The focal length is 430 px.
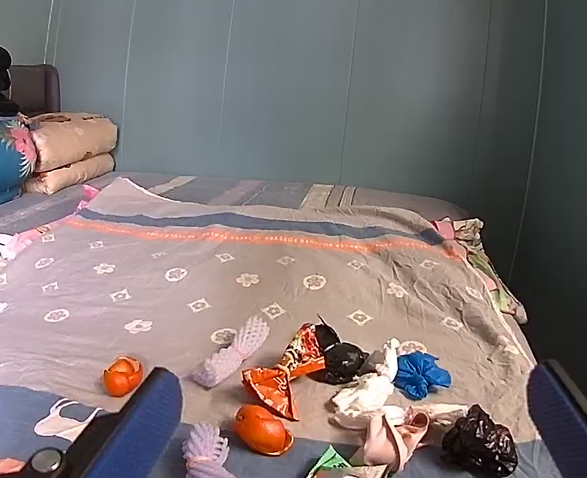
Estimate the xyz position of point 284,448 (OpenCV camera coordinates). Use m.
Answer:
(-0.015, 0.220, 0.416)

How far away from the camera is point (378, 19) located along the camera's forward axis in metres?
1.74

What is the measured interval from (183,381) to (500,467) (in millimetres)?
406

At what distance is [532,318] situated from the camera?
1513mm

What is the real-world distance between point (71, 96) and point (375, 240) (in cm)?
212.2

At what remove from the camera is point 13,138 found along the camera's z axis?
136.5cm

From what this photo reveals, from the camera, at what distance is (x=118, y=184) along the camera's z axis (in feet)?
4.24

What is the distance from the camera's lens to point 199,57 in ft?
6.52

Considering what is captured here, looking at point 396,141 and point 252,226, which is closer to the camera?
point 252,226

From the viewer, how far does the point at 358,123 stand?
6.218ft

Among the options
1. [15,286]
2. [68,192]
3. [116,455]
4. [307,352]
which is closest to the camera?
[116,455]

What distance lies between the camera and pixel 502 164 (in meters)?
1.78

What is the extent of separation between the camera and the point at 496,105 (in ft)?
5.61

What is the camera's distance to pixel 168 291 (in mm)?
798

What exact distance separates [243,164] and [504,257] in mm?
1344

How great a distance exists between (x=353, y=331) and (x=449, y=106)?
1442 millimetres

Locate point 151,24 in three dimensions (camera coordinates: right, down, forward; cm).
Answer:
(-78.6, -113.0, 199.9)

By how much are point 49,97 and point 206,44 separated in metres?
1.08

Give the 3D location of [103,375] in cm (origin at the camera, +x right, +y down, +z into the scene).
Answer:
(-25.4, 17.4, 50.5)

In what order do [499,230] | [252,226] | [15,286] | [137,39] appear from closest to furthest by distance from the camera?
[15,286] → [252,226] → [499,230] → [137,39]

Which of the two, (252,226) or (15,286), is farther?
(252,226)

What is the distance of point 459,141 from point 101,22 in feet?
6.71

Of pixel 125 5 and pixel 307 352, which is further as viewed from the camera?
pixel 125 5
